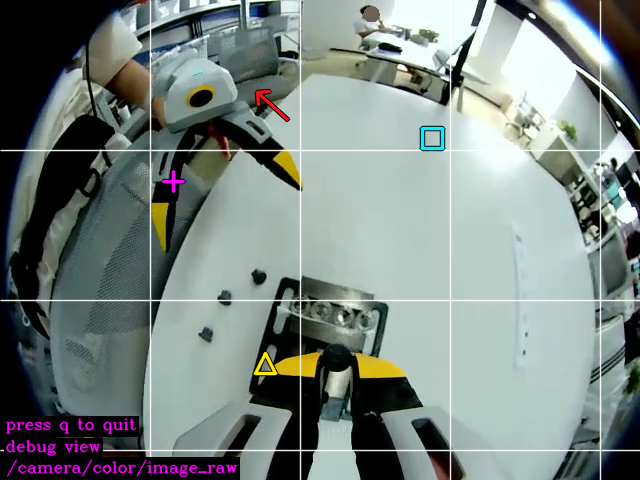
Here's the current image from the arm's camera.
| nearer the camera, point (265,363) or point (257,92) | Point (265,363). |
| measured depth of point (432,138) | 40.7 cm. |
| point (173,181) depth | 16.5 cm. |
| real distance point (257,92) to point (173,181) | 147.3 cm. |
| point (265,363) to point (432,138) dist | 54.6 cm. |
